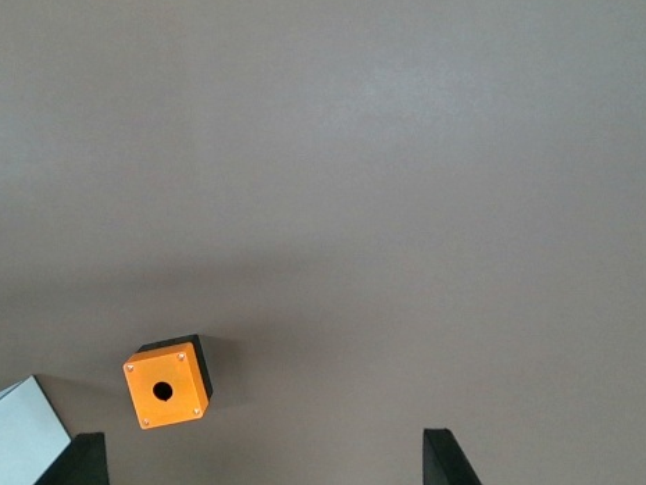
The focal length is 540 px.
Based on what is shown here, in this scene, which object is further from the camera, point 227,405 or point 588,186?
point 227,405

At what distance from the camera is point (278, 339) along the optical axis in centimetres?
63.5

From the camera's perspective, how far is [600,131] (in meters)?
0.599

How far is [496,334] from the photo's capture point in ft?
2.080

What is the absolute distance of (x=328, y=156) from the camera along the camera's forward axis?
0.602 metres

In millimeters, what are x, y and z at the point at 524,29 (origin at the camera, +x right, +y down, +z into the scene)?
(216, -228, 583)

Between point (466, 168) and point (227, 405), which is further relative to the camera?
point (227, 405)

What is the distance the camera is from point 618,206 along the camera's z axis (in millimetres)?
612

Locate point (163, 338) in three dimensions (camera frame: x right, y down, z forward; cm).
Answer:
(-19.1, 11.5, 63.4)

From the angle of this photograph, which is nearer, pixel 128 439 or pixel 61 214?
pixel 61 214

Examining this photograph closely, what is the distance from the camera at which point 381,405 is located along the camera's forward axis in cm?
64.7

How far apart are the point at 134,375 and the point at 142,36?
1.221ft

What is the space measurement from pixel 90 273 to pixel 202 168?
0.182m

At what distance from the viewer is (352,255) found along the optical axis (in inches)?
24.39

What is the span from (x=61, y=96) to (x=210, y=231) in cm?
22.5

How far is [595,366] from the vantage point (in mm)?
640

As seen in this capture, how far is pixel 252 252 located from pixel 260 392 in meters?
0.172

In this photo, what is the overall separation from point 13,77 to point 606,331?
0.738m

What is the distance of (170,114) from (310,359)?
0.325 metres

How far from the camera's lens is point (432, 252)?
2.031ft

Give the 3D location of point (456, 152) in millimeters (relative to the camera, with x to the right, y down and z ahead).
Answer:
(147, -100, 602)
